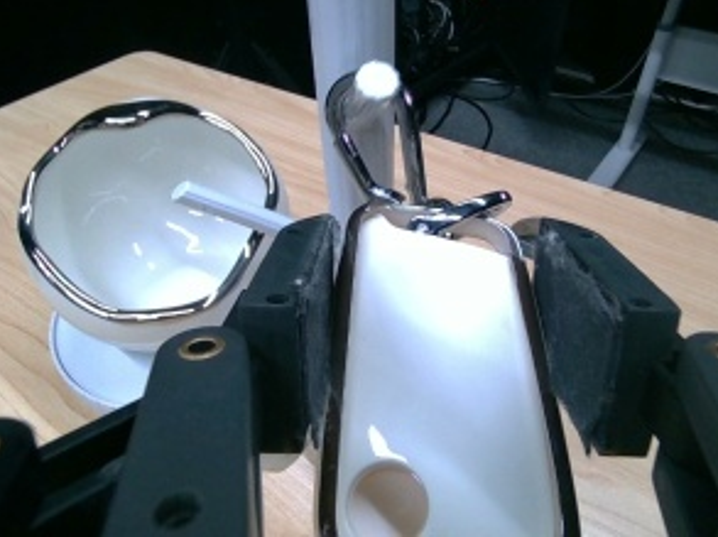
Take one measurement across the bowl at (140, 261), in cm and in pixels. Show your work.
Physical span ≈ 12.5 cm
Opposite edges: (81, 328), (205, 111)
Span in the image = √((205 - 81)² + (328 - 111)²) = 250 px
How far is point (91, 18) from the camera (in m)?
1.075
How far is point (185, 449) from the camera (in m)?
0.053
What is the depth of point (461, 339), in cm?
8.2
